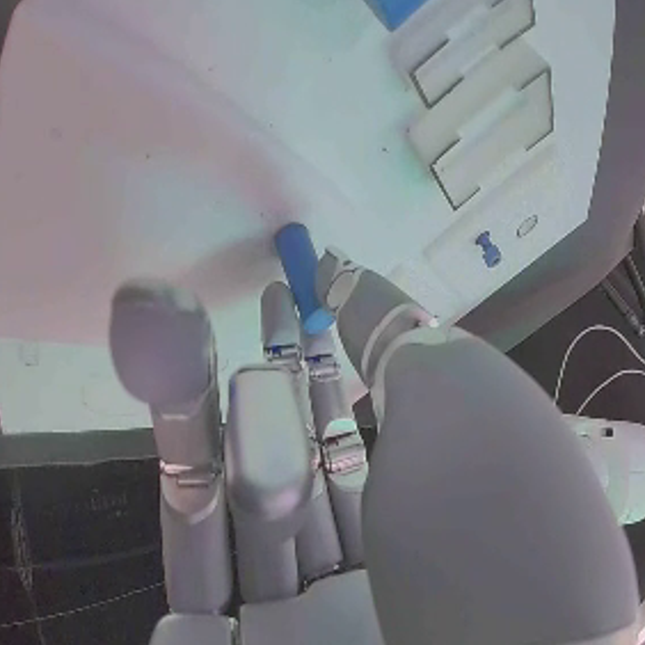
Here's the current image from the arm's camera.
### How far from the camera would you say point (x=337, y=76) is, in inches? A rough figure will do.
4 inches.

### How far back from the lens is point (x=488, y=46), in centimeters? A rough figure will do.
9 centimeters.

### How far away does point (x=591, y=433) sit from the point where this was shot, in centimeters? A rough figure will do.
25 centimeters.

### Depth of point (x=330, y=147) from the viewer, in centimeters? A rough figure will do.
13 centimeters.

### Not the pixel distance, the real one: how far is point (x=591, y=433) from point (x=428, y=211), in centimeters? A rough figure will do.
29 centimeters.

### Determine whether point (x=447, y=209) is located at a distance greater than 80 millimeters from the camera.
Yes.

